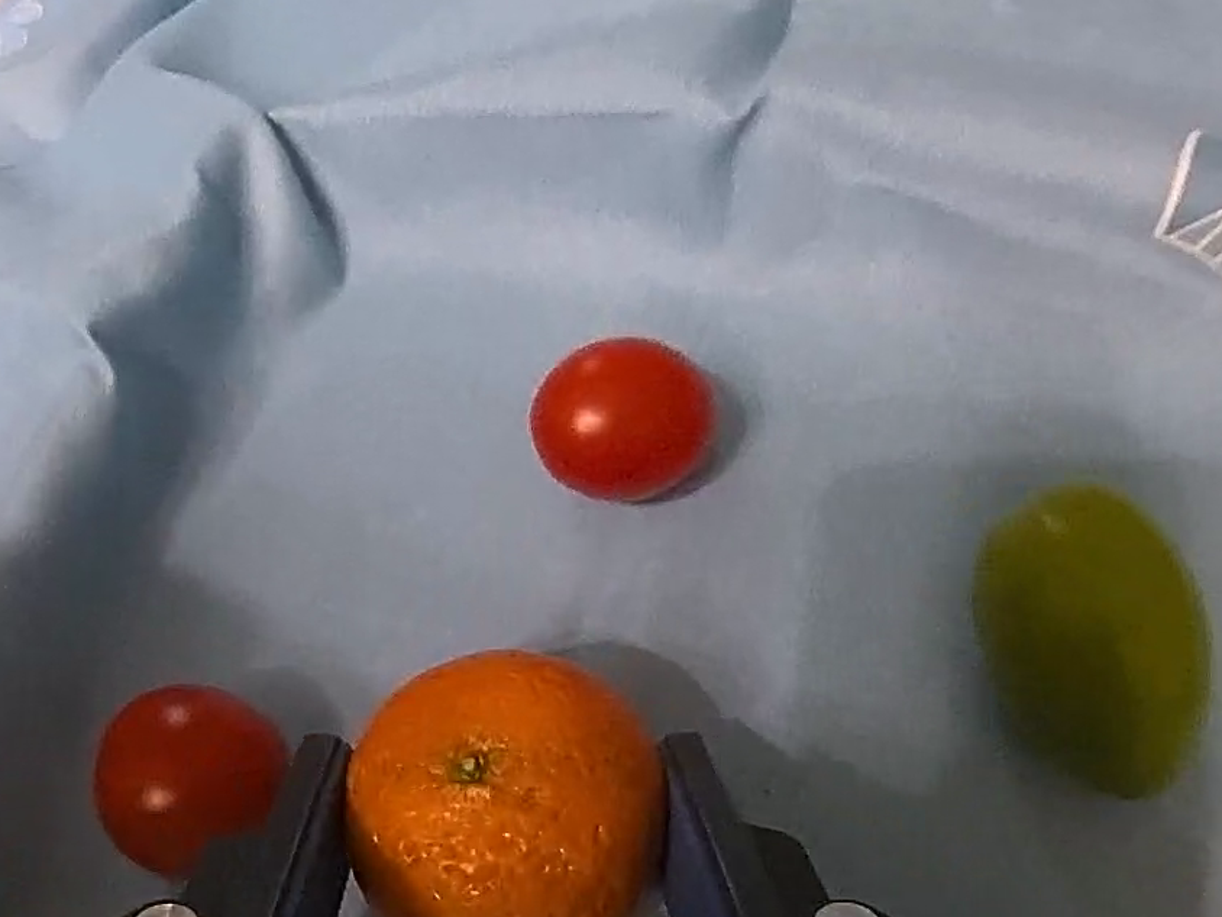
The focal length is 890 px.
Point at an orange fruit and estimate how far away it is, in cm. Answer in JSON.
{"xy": [504, 785], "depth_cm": 9.6}
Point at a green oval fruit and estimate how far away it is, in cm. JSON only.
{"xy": [1090, 622], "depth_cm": 9.5}
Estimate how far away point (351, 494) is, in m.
0.165
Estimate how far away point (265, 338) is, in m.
0.186
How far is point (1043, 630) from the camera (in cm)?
10.0
